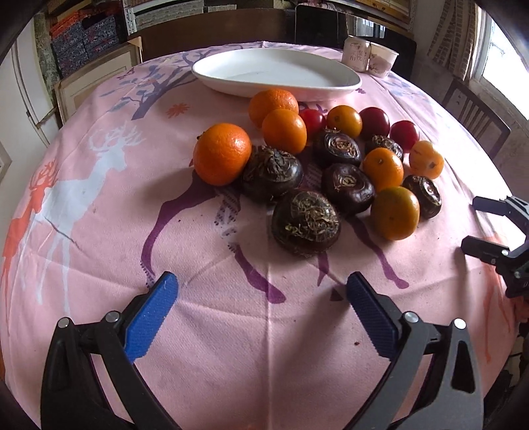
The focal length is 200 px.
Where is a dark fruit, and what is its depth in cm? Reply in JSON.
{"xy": [305, 223], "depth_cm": 10.9}
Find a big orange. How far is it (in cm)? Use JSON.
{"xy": [383, 167], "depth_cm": 12.7}
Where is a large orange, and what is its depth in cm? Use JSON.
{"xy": [223, 150], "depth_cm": 12.0}
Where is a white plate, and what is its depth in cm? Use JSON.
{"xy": [239, 72], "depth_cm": 27.5}
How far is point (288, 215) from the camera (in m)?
0.112
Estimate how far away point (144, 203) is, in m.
0.140
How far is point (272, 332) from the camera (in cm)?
9.5
